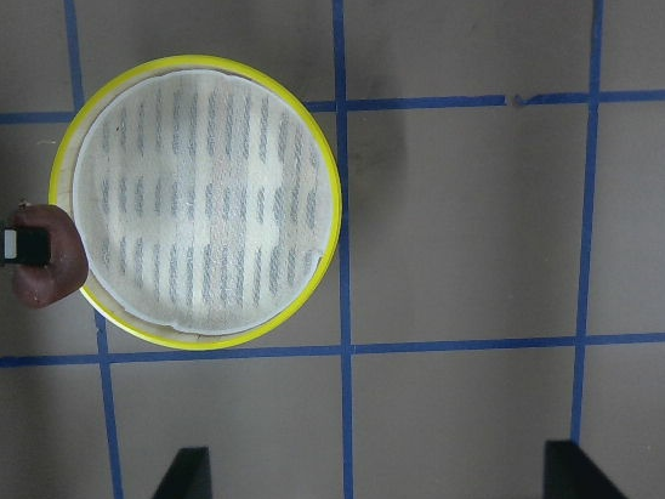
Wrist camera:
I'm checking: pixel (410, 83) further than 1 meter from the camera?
No.

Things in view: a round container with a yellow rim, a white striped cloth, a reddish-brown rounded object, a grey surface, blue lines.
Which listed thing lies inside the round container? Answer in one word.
Cloth

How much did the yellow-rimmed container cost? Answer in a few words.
Can't tell from the photo.

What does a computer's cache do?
It keeps recently or often used data close at hand so it can be reached faster.

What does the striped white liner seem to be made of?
It seems to be made of fabric.

